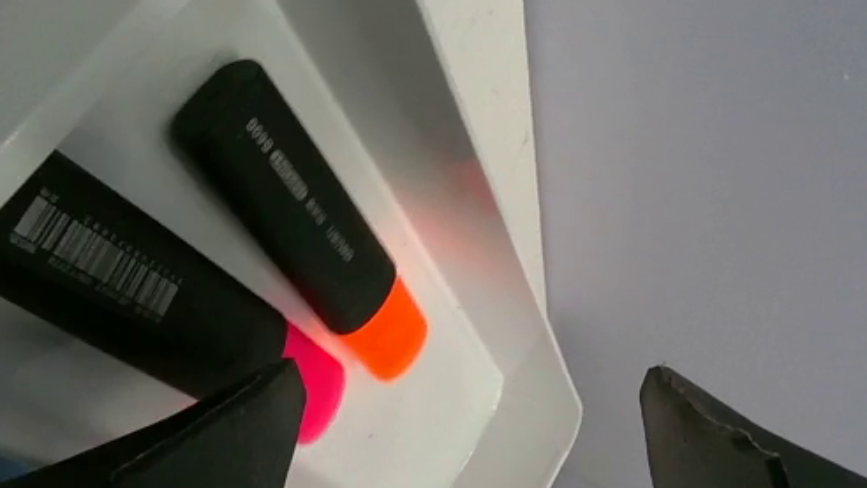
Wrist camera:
- Which horizontal direction in the camera image points from the pink highlighter near <127, 298> toward the orange highlighter near <314, 228>: left or right?
A: left
B: right
- B
- Of the two sideways gaps around the pink highlighter near <127, 298>, is the gap to the left border the larger one?
A: no
B: yes
- A
